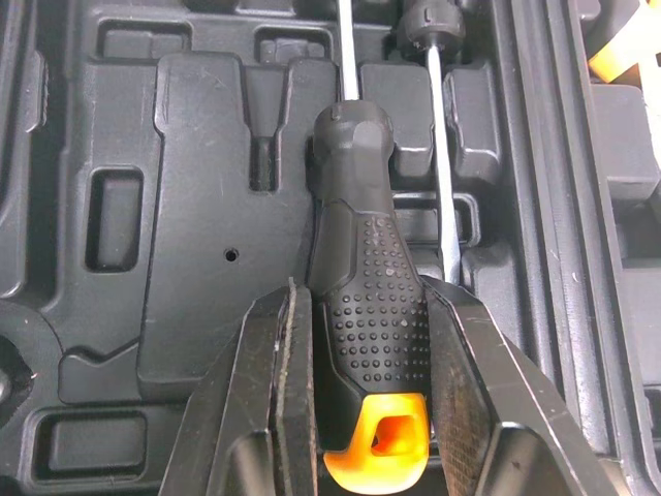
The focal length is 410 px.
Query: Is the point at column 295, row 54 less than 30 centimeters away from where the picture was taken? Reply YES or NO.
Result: YES
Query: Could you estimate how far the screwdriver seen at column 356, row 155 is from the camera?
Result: 8.8 centimeters
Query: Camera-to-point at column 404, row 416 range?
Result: 7.7 centimeters
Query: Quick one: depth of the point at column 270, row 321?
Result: 6.8 centimeters
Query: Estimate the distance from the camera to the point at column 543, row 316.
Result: 10.7 centimeters
